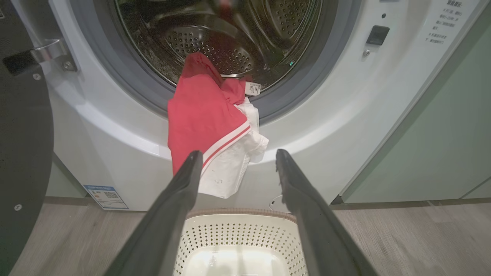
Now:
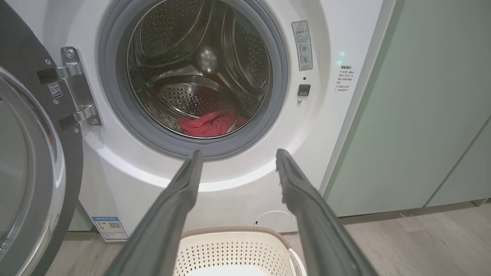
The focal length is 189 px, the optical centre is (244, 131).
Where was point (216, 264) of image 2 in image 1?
[225, 243]
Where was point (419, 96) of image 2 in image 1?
out of view
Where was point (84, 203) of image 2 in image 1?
[71, 170]
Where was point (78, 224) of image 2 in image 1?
[69, 191]
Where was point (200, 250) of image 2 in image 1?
[208, 230]
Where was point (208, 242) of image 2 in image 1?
[217, 222]
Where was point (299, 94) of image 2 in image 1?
[368, 42]
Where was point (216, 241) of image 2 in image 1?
[227, 222]
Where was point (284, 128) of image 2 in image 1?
[333, 93]
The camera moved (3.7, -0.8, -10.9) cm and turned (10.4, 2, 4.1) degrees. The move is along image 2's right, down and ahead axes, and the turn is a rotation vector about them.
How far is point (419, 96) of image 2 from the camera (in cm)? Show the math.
Same point in image 1: out of view, so can't triangulate
Depth by eye ~ 39.0 cm
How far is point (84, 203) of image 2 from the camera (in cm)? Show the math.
Same point in image 1: (71, 170)
Lens distortion: too large to triangulate
Depth by eye ~ 44.8 cm
